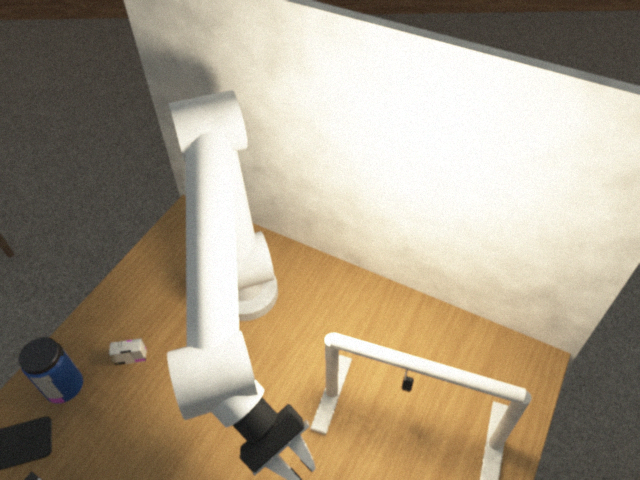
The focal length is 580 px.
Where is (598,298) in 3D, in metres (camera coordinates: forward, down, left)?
(1.027, 0.103, -0.490)

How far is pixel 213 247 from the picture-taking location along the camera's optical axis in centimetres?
91.4

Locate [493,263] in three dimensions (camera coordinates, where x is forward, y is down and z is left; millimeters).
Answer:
(1095, 44, -325)

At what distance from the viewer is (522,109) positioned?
0.838 m

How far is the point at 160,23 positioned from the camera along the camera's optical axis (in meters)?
1.073

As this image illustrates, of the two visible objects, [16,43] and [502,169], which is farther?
[16,43]

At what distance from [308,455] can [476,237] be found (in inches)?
19.03

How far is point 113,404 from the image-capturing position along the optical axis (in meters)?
1.116

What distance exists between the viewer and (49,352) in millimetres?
1039

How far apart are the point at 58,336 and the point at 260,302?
42.4 centimetres

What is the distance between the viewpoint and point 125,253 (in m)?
2.291

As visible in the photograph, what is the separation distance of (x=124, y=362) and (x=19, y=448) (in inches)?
9.06

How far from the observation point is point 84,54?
124.79 inches

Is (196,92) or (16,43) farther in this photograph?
(16,43)

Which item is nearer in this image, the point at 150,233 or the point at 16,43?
the point at 150,233

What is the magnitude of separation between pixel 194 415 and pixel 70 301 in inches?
58.65

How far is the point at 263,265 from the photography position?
1.142 meters

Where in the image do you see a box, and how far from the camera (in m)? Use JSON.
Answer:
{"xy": [127, 351], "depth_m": 1.138}
